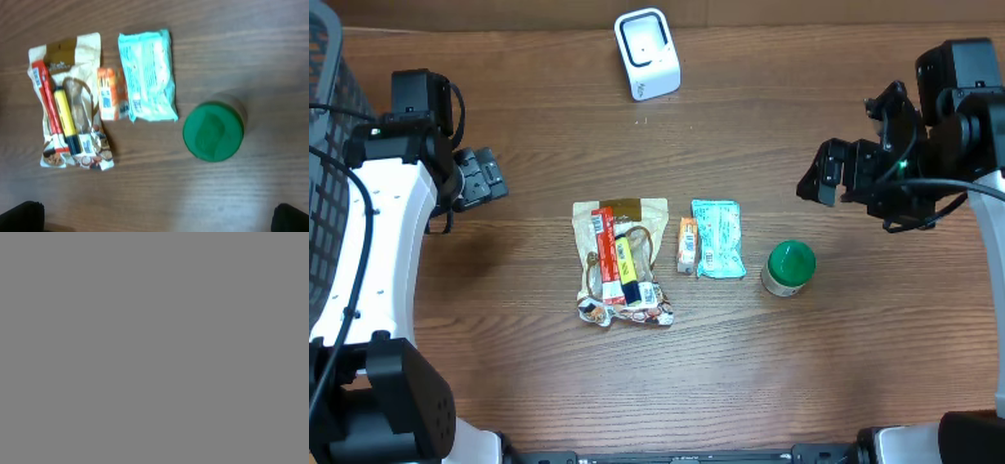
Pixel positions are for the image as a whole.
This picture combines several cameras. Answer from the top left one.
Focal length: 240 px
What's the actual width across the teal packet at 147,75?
around 6.8 cm
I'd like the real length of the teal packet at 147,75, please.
around 12.5 cm
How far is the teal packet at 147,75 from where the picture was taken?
around 33.5 cm
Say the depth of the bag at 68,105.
around 39.4 cm
